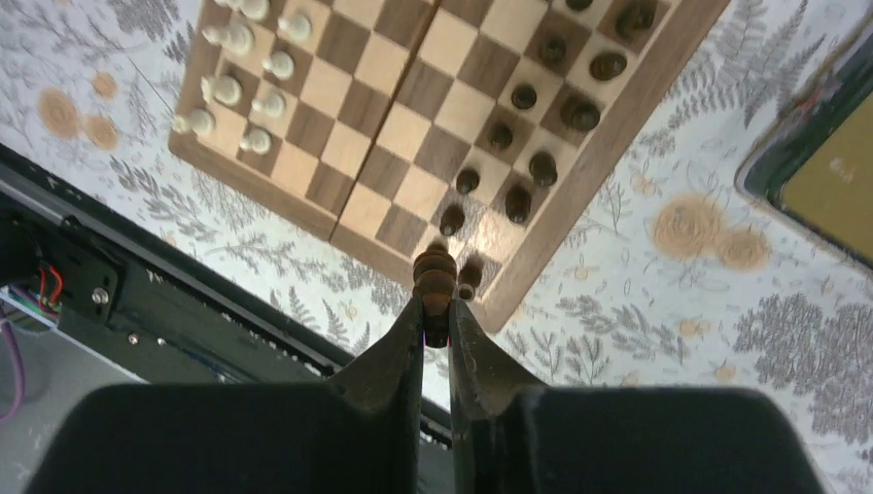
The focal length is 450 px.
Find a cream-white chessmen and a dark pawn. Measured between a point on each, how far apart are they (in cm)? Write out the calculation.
Cream-white chessmen: at (232, 36), depth ≈ 28.9 cm
Dark pawn: at (544, 169), depth ≈ 27.7 cm
Difference across the image ≈ 22.0 cm
Depth difference = 28.9 - 27.7 = 1.2 cm
Distance = sqrt(difference across the image^2 + depth difference^2) = sqrt(22.0^2 + 1.2^2) = 22.0 cm
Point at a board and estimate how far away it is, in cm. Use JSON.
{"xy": [355, 177], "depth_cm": 31.2}
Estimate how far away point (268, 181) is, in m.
0.325
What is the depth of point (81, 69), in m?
0.352
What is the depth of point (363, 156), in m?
0.306
